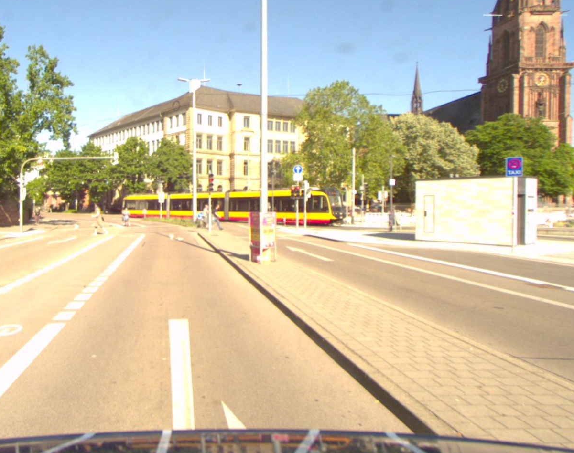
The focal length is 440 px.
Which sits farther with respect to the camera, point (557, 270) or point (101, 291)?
point (557, 270)

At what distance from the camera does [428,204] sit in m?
22.1

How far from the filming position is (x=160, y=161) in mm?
64868

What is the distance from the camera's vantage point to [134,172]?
7239 centimetres

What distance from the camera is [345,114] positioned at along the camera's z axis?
66.5m

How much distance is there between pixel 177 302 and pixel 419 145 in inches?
2618

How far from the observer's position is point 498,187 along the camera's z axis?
20.4 metres

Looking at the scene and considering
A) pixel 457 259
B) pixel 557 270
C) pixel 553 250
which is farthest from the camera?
pixel 553 250

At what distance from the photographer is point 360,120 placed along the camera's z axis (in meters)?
68.8

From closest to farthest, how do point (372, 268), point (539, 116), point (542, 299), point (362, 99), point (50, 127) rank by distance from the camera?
point (542, 299)
point (372, 268)
point (50, 127)
point (362, 99)
point (539, 116)

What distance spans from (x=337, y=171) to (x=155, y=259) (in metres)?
57.4

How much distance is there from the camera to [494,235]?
67.4ft

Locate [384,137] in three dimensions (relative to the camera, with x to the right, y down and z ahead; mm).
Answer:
(12568, -12631, 67070)

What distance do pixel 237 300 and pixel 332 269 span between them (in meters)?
4.76

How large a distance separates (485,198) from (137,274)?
15.5m

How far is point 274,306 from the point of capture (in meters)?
7.01

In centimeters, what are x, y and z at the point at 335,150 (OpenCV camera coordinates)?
(657, -1206, 7263)

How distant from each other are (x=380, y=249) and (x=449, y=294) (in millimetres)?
9389

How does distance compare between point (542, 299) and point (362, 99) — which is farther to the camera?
point (362, 99)

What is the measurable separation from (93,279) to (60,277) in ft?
3.61

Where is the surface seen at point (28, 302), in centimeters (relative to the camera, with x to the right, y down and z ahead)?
(-473, 143, 712)

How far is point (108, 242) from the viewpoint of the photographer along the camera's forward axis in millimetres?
19806

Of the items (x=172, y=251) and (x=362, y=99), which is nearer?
(x=172, y=251)
